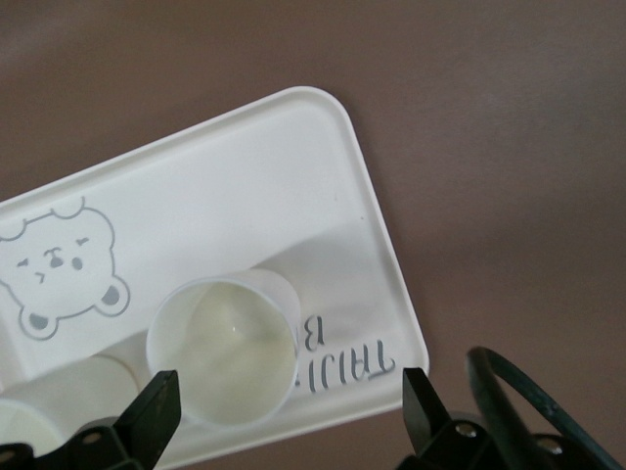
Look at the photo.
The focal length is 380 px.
(1) How far is the point at (393, 145) from me, looking through this camera? I need it in meters.
Solution: About 0.250 metres.
(2) What's the difference between how far the point at (119, 55) is and how far the point at (483, 433) is from the camera? I need it in meters.
Solution: About 0.162 metres.
(3) The point at (85, 307) is how far from the camera? I need it in meters.
Solution: About 0.281 metres.
(4) Let me know the depth of the point at (6, 250). I need it in meters.
Solution: About 0.281 metres.
(5) Give me the range from the camera to the point at (587, 32). I need it in meters.
Solution: About 0.233 metres.
